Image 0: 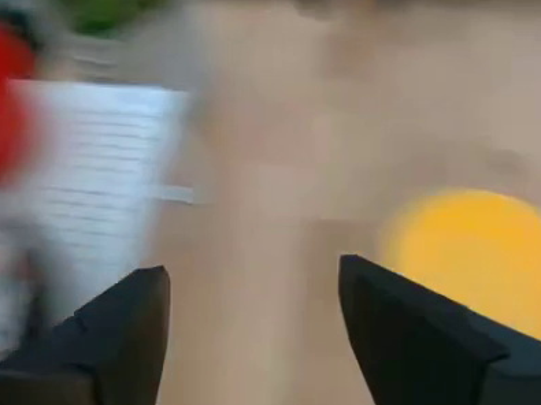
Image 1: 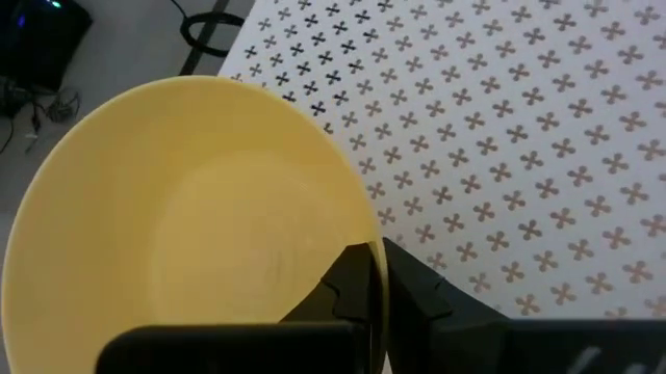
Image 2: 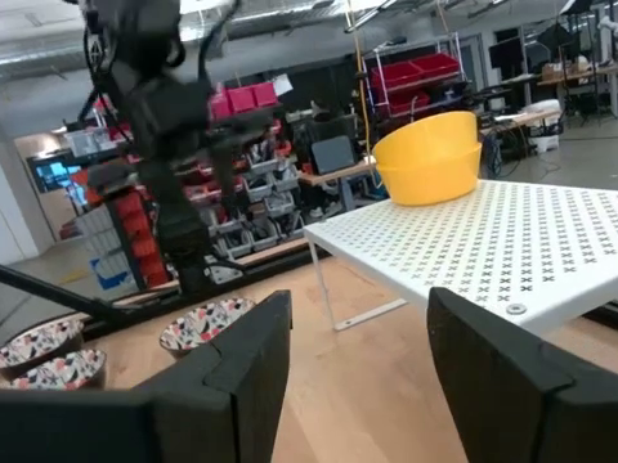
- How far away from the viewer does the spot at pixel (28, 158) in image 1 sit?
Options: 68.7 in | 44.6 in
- 68.7 in
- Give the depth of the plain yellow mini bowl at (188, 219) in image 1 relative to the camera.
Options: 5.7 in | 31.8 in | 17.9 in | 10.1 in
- 5.7 in
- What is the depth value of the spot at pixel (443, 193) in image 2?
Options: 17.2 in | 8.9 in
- 17.2 in
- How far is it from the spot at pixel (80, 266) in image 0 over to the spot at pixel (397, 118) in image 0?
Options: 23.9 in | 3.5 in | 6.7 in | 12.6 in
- 12.6 in
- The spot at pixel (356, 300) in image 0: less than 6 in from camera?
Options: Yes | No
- Yes
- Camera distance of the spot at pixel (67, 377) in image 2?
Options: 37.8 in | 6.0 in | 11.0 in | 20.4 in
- 20.4 in
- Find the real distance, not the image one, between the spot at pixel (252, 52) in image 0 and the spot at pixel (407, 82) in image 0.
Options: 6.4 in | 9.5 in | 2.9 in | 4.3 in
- 6.4 in
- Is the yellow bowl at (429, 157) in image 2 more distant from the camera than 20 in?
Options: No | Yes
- No
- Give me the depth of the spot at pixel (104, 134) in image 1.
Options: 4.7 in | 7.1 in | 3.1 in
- 4.7 in
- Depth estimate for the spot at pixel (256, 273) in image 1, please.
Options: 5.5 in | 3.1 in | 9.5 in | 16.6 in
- 5.5 in
